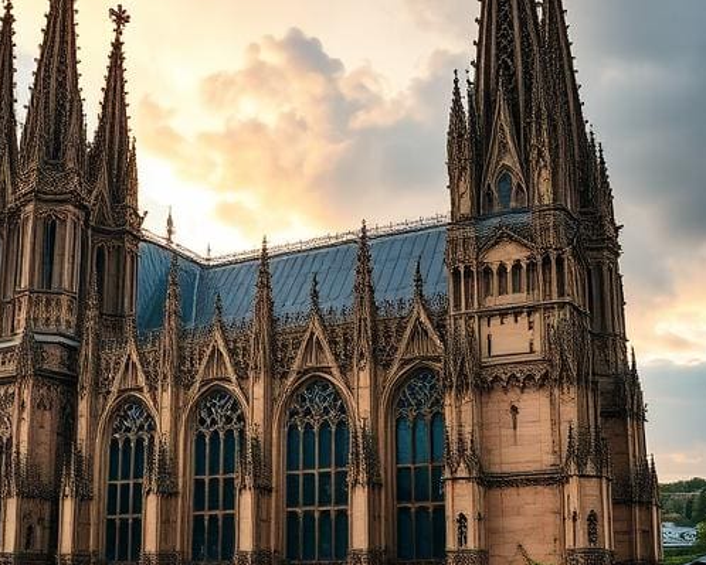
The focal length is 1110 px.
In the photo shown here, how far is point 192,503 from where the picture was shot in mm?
55285

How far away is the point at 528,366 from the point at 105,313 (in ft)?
90.7

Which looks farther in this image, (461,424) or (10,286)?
(10,286)

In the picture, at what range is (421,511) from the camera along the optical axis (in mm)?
49240

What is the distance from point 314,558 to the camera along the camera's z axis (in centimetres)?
5087

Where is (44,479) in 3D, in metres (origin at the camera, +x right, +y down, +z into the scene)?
(-16.47, 10.53, 58.68)

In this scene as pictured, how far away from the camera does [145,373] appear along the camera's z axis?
5758 cm

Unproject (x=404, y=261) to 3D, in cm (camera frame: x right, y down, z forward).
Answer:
(274, -113, 5913)

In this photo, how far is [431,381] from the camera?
1966 inches

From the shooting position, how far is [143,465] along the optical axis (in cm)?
5731

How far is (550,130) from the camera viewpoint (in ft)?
167

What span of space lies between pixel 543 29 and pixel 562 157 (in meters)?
11.5

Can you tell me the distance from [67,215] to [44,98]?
7603 millimetres

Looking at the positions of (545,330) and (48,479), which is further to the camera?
(48,479)

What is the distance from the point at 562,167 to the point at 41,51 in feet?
111

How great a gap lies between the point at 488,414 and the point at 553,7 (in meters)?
24.7

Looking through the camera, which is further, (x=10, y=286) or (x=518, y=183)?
(x=10, y=286)

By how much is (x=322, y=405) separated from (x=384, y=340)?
4.54m

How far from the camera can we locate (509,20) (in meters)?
55.3

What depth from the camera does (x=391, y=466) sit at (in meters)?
50.0

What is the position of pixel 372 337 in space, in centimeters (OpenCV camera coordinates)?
(86, 252, 5070)
